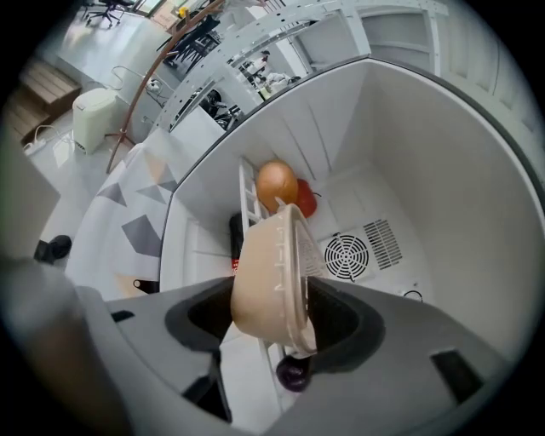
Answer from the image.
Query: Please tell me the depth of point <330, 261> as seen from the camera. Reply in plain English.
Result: Roughly 22.2 cm.
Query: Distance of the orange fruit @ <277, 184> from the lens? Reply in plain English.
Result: The orange fruit @ <277, 184> sits about 16.8 cm away.
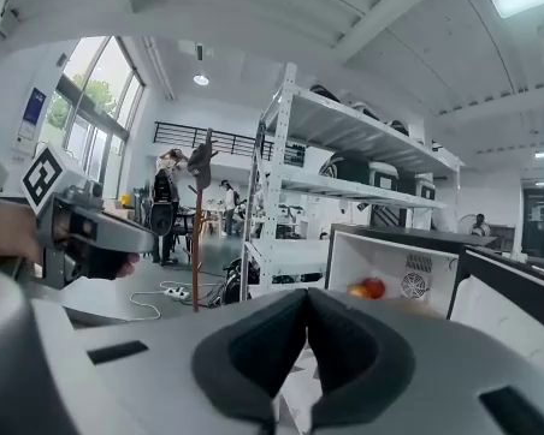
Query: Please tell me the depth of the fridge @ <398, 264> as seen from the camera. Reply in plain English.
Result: Roughly 51.4 cm.
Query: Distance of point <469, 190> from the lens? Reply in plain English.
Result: Point <469, 190> sits about 294.6 cm away.
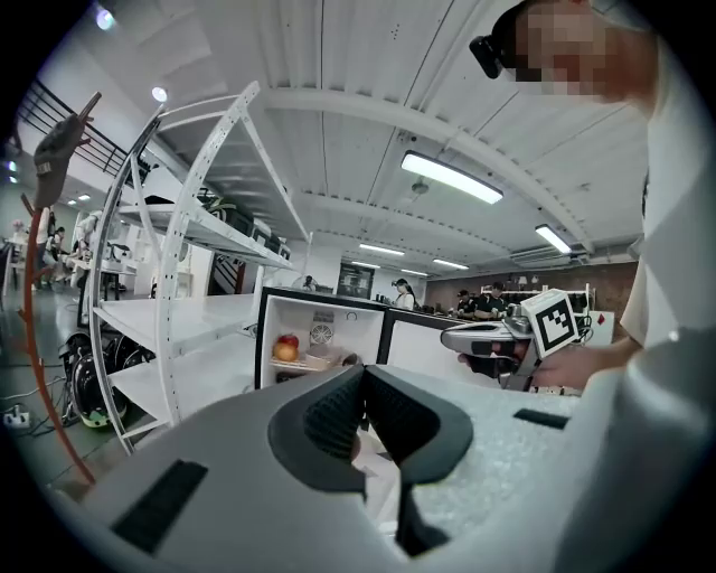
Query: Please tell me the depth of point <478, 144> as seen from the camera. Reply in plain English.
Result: Roughly 112.8 cm.
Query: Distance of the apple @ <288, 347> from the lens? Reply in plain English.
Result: The apple @ <288, 347> sits about 56.0 cm away.
